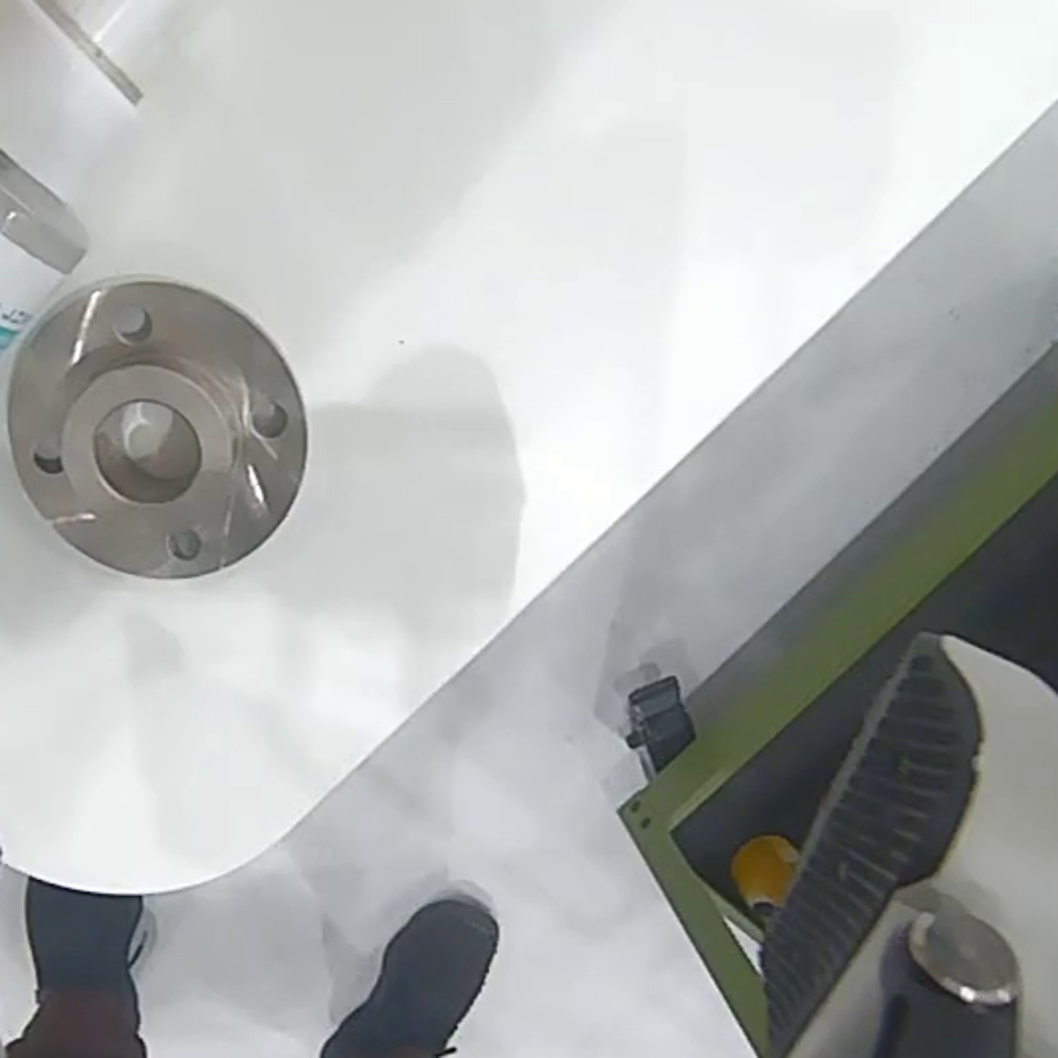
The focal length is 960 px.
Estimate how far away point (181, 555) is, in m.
0.188
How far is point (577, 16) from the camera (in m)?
0.165
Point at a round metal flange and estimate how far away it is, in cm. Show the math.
Position in the image: (157, 409)
Endpoints: (8, 427), (306, 427)
Size in the image = 306 - 8 = 298 px
True size ≈ 5.6 cm
Distance = focal length * true size / size in the image = 960 * 5.6 / 298 = 18.0 cm
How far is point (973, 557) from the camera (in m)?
0.768
